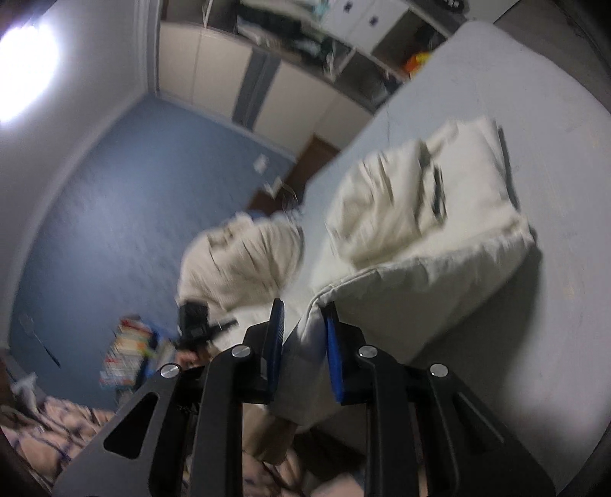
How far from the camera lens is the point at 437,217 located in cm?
29.3

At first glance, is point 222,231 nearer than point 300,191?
Yes

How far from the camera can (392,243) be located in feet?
1.138

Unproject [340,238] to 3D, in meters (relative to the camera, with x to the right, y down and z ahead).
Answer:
(0.070, -0.021, 0.459)

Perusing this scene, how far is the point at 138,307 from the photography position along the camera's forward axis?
4.532ft

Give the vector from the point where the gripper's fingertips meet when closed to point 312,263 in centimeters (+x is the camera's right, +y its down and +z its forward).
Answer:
(2.7, 2.1, 79.0)

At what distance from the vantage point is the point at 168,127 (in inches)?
69.12

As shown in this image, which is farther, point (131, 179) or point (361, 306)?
point (131, 179)

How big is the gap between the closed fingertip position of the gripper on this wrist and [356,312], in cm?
2.9

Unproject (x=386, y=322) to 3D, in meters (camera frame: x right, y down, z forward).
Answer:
(0.052, 0.048, 0.140)

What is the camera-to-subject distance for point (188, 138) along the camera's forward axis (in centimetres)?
181.9

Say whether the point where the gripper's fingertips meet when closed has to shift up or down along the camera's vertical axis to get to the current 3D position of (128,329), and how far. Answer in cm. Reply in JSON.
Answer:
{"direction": "down", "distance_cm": 51.6}

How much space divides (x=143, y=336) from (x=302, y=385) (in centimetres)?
162.8

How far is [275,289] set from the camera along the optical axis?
1071 millimetres

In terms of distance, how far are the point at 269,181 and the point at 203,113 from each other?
1.041 m

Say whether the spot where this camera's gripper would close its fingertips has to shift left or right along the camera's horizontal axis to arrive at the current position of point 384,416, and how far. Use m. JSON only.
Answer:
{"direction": "right", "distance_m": 0.021}

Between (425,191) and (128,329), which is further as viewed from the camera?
(128,329)

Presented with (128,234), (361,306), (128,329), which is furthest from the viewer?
(128,234)

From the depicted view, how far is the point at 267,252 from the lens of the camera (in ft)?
3.465

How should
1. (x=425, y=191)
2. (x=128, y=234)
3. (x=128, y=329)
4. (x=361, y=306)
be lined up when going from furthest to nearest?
1. (x=128, y=234)
2. (x=128, y=329)
3. (x=425, y=191)
4. (x=361, y=306)

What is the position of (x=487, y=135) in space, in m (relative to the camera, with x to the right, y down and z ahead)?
(0.281, -0.174, 0.247)

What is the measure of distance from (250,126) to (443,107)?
1.915 m

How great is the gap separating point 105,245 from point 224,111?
159.4 centimetres

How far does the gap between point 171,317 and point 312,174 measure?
1462 mm

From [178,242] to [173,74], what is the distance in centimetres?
164.2

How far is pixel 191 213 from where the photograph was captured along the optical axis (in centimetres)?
170.4

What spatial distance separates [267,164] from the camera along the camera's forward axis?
2054 millimetres
